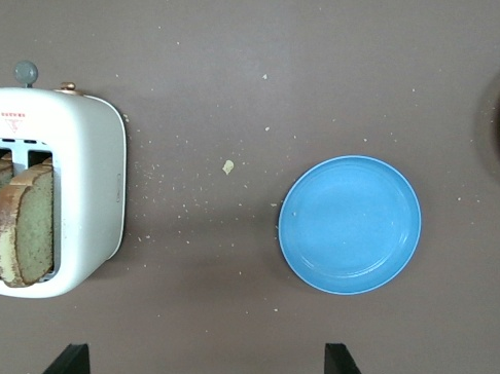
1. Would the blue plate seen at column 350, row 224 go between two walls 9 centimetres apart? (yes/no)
No.
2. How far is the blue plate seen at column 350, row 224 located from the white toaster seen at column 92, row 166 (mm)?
356 millimetres.
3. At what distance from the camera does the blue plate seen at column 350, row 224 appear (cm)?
56.9 centimetres.
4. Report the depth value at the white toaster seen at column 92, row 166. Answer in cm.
42.1 centimetres.
